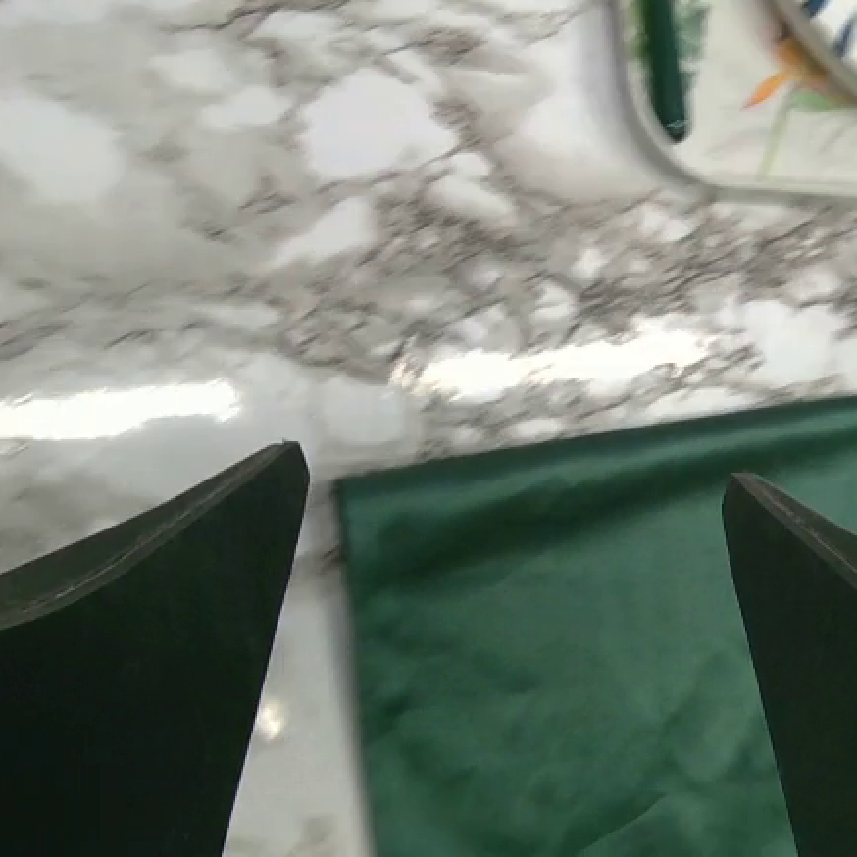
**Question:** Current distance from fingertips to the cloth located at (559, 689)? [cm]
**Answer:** 17.3 centimeters

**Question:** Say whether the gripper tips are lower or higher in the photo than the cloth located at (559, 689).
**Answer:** higher

